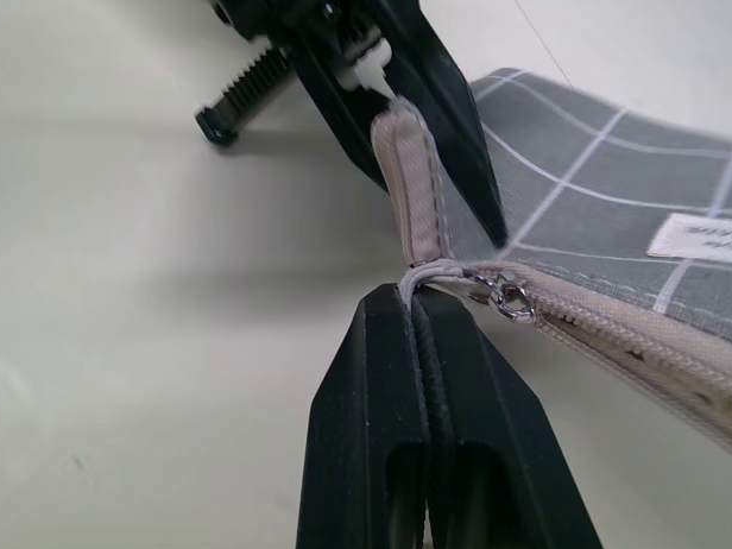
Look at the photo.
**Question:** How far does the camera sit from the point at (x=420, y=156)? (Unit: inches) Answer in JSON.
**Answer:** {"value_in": 4}

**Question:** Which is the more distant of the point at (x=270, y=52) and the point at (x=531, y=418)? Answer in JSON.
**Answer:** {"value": "point at (x=270, y=52)"}

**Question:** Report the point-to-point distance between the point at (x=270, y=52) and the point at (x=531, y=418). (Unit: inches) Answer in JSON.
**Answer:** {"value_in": 5}

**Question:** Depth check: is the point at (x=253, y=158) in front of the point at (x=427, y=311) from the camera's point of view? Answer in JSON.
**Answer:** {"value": false}

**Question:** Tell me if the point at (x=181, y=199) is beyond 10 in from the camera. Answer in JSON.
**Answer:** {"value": false}

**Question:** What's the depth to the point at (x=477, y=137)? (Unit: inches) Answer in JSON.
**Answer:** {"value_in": 5}

